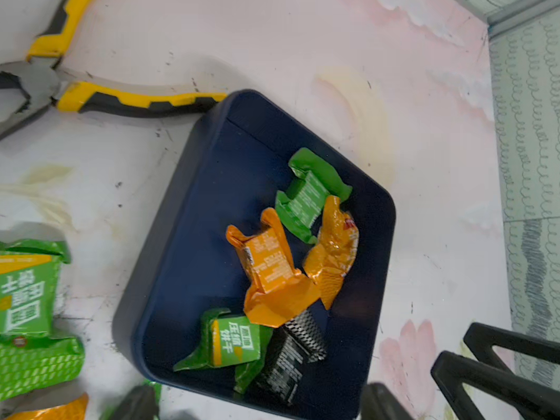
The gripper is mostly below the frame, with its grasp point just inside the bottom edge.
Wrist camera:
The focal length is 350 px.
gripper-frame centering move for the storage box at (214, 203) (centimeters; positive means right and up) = [-3.5, -4.0]
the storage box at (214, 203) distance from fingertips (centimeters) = 20.0
